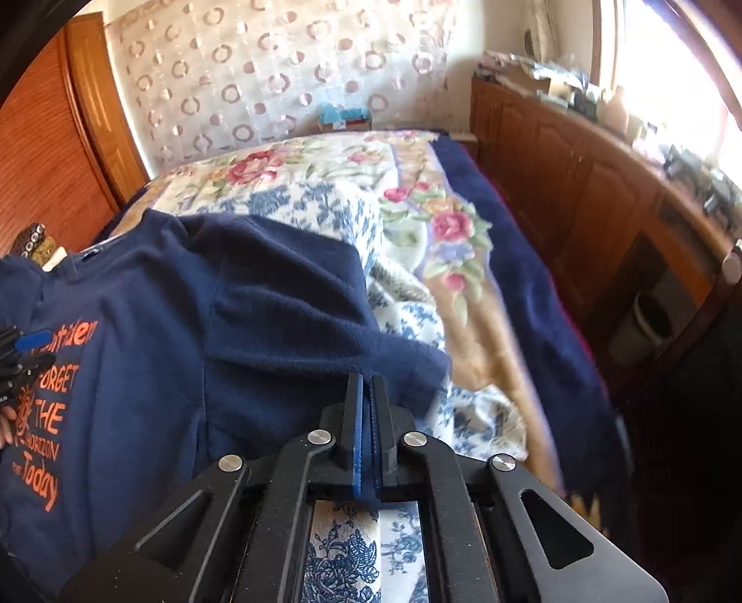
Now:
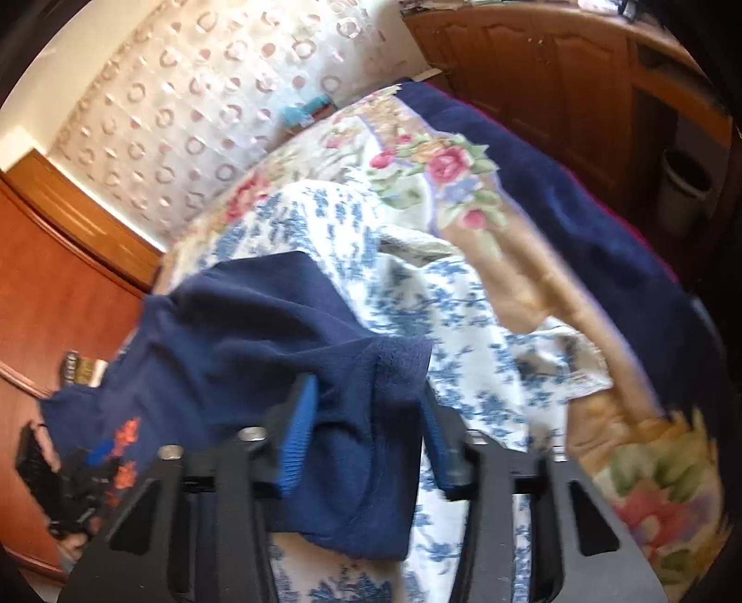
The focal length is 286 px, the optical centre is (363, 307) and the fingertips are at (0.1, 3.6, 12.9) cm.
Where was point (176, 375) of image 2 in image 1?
[169, 296]
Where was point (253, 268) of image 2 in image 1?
[296, 237]
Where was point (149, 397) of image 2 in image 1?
[122, 306]
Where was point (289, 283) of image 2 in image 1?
[335, 265]
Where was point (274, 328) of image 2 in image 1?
[316, 296]
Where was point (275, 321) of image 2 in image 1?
[321, 290]
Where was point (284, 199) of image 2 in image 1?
[338, 192]
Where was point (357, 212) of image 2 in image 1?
[373, 231]
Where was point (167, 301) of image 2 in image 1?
[177, 223]
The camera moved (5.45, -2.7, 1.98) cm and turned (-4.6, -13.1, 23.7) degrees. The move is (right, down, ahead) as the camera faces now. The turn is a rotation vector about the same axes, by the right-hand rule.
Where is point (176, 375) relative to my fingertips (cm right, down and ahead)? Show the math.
Same point in image 1: (169, 296)
Lens distortion: too large to triangulate
Depth by eye ≈ 18.2 cm
Right of the camera ≈ -14.5 cm
Down from the camera ≈ 5.3 cm
From the fingertips = (right, down, depth) - fingertips = (-14.5, 5.3, 18.2) - (0.1, 3.6, 12.9) = (-14.6, 1.7, 5.3) cm
Between the fingers? no
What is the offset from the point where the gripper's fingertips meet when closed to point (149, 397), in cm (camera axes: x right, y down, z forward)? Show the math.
Same point in image 1: (122, 306)
Lens distortion: too large to triangulate
Depth by eye ≈ 20.1 cm
Right of the camera ≈ -20.1 cm
Down from the camera ≈ 8.5 cm
From the fingertips = (right, down, depth) - fingertips = (-20.1, 8.5, 20.1) - (0.1, 3.6, 12.9) = (-20.2, 4.9, 7.2) cm
Between the fingers? no
